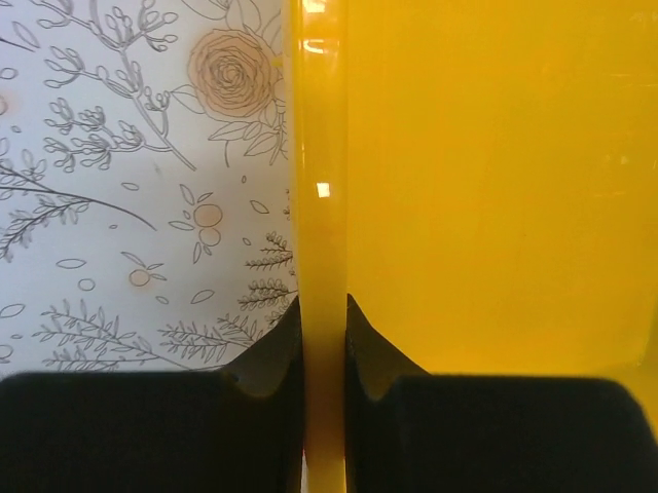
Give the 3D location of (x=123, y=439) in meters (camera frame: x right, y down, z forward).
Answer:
(-0.016, 0.014, 0.031)

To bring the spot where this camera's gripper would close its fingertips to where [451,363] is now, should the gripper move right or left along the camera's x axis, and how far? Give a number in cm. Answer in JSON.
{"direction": "right", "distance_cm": 6.7}

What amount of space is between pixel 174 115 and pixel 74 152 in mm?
45

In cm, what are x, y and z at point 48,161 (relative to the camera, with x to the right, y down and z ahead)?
(-11.9, -3.8, 16.9)

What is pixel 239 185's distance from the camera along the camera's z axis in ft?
0.623

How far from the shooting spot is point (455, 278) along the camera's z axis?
201 mm

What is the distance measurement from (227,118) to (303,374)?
13.1 cm

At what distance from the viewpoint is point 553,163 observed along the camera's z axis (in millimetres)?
199

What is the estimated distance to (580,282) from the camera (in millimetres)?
226

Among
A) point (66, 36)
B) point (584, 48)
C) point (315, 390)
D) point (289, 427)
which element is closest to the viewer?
point (289, 427)

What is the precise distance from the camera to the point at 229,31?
0.179 meters

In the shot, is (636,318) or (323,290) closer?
(323,290)

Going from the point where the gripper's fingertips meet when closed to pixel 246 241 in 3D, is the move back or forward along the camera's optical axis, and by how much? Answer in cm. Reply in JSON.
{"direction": "forward", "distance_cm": 4.5}

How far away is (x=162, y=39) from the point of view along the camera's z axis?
173mm

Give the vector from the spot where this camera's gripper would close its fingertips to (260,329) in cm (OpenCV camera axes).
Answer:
(-3.3, 2.0, 5.4)

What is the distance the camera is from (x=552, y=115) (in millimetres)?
192

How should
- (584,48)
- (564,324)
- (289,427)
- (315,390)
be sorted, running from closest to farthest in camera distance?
1. (289,427)
2. (315,390)
3. (584,48)
4. (564,324)

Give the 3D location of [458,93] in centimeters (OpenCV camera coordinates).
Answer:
(5.9, -7.2, 18.4)

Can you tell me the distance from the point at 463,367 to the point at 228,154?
16.5cm

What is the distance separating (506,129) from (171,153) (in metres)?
0.155

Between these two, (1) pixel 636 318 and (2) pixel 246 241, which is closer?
(2) pixel 246 241

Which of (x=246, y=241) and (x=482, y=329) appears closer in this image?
(x=246, y=241)

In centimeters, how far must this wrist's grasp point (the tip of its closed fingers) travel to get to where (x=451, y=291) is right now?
8.2

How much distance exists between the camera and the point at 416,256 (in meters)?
0.192

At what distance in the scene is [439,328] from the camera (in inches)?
8.15

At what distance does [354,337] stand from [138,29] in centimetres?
16.1

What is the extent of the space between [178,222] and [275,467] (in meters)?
0.144
